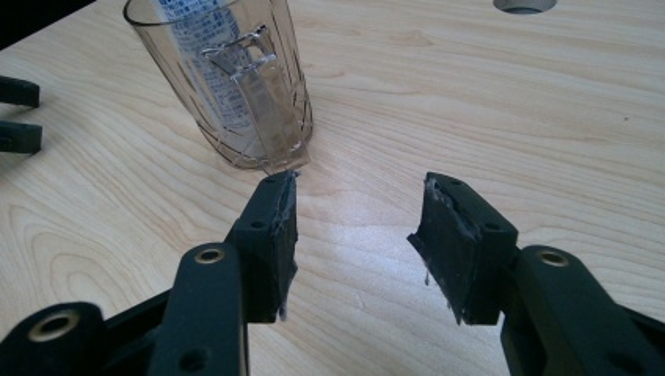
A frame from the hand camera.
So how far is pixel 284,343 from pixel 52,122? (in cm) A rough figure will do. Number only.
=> 30
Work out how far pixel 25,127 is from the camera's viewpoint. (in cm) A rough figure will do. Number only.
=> 26
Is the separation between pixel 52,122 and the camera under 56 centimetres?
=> yes
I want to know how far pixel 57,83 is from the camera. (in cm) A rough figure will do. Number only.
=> 35
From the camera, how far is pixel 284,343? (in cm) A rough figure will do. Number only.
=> 15
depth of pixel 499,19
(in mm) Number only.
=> 284
